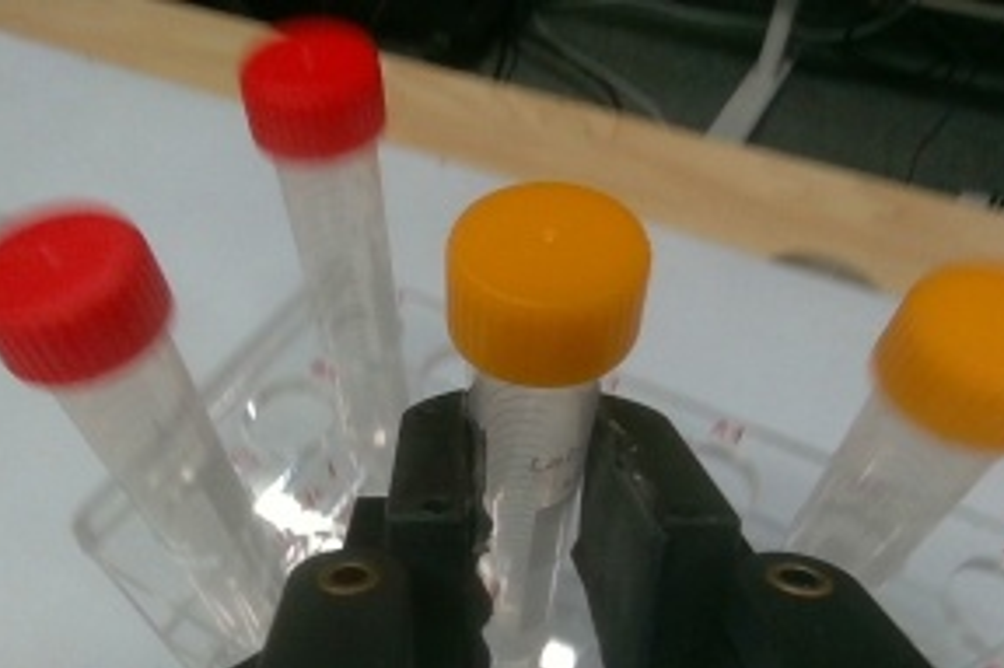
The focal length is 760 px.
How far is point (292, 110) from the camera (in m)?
0.106
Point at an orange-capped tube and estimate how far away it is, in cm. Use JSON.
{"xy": [991, 358], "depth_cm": 8.1}
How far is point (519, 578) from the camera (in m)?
0.097
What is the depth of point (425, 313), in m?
0.256
